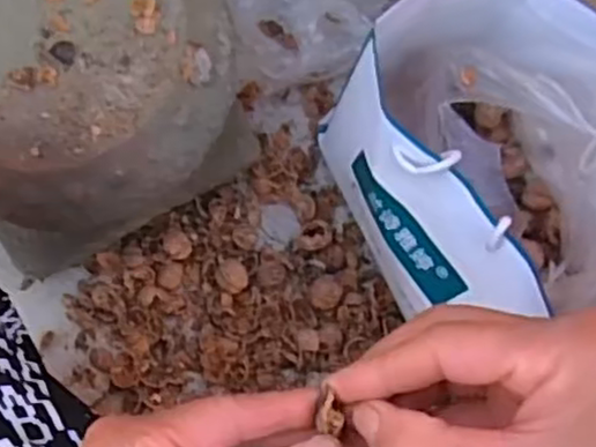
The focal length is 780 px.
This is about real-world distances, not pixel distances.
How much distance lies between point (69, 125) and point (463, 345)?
38.2 centimetres

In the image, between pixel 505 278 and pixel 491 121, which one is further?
pixel 491 121

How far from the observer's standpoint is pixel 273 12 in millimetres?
747

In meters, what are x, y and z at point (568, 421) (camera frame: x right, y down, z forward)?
(0.070, 0.054, 0.223)

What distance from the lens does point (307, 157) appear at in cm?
73.8

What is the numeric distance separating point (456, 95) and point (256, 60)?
216mm

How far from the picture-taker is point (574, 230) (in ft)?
2.235

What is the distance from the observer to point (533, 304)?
1.777 feet

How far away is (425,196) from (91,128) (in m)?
0.235

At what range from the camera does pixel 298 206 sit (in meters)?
0.722

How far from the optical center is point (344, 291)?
706 millimetres

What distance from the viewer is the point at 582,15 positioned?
59.7 centimetres

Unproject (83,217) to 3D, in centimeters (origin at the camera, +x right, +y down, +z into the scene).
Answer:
(-16.2, -0.5, 57.2)

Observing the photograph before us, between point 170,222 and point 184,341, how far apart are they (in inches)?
4.32

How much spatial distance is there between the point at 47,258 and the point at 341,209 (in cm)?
26.7

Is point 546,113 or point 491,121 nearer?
point 546,113

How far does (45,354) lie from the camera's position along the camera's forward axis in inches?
26.73

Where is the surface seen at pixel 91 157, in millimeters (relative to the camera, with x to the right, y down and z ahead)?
(-146, -46, 536)

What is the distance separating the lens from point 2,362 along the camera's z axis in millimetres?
378

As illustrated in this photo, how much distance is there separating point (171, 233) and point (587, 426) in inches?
20.51
